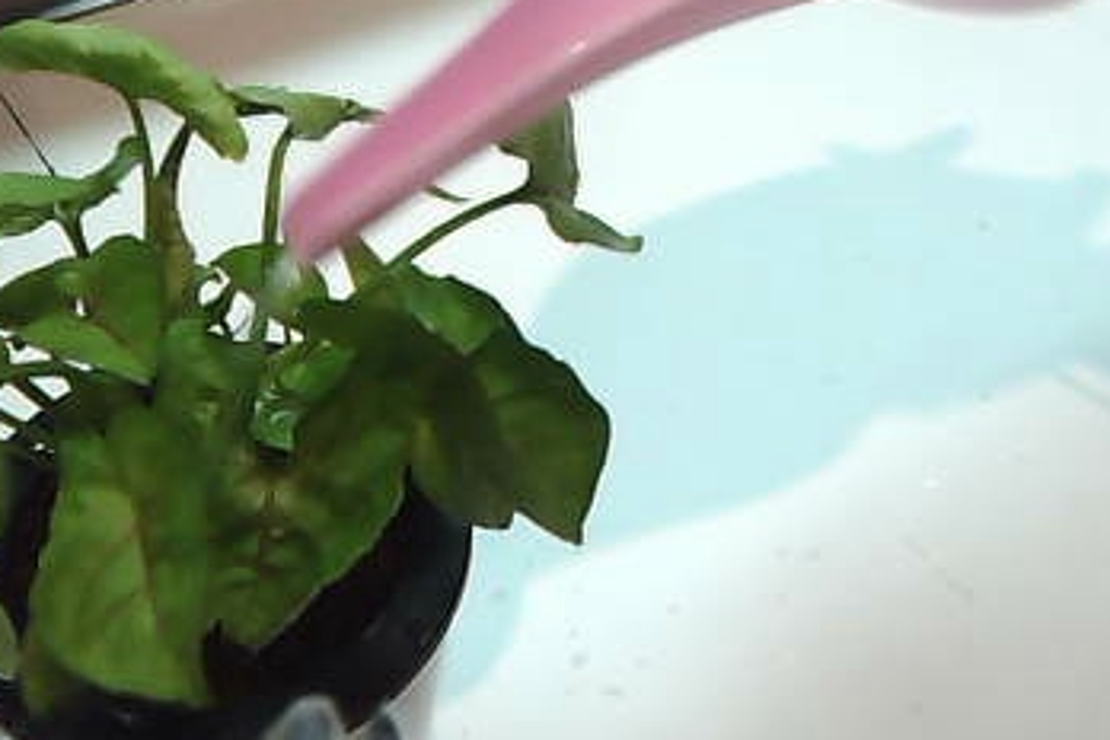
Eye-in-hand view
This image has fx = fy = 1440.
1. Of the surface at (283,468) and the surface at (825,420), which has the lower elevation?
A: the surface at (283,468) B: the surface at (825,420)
B: the surface at (825,420)
